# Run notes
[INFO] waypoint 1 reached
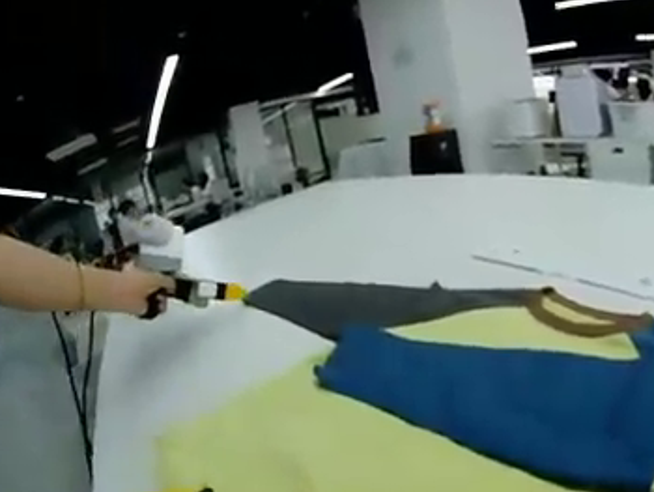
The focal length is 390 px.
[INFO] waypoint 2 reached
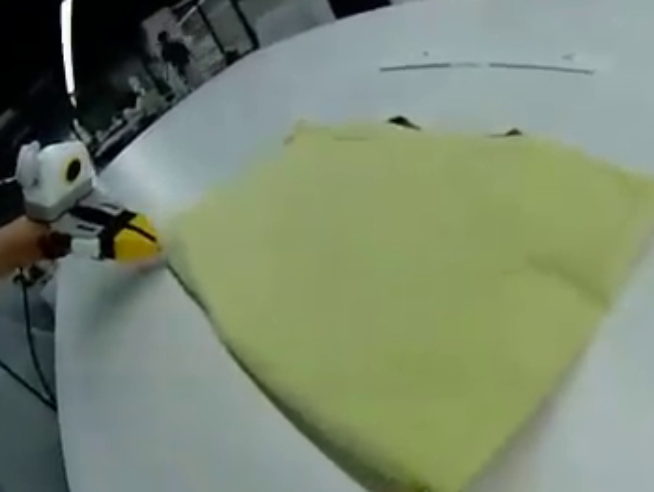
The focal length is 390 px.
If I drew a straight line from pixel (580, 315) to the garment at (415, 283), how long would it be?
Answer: 0.075 m
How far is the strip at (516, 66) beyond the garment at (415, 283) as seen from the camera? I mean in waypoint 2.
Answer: 0.172 m
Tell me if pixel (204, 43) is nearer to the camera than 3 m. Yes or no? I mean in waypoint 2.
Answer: no
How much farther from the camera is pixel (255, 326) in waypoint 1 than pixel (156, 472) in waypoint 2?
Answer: 0.345 m
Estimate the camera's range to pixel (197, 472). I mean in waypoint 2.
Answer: 0.174 m
